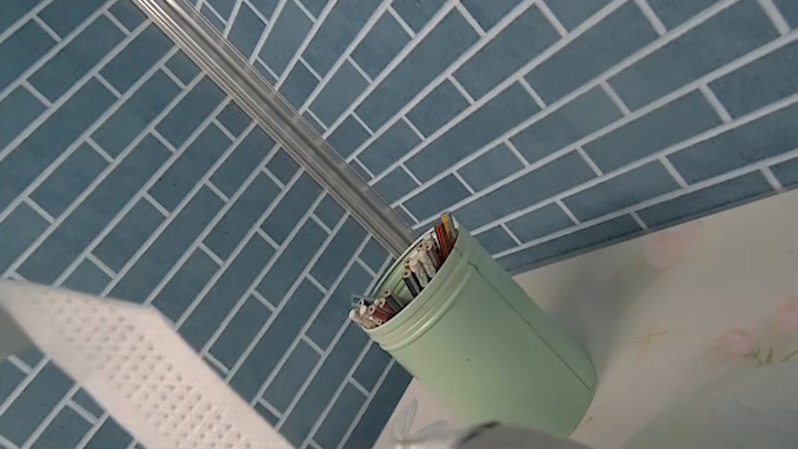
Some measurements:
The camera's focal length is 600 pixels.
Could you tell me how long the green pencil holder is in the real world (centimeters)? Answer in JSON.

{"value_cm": 15.7}

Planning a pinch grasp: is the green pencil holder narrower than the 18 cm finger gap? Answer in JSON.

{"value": true}

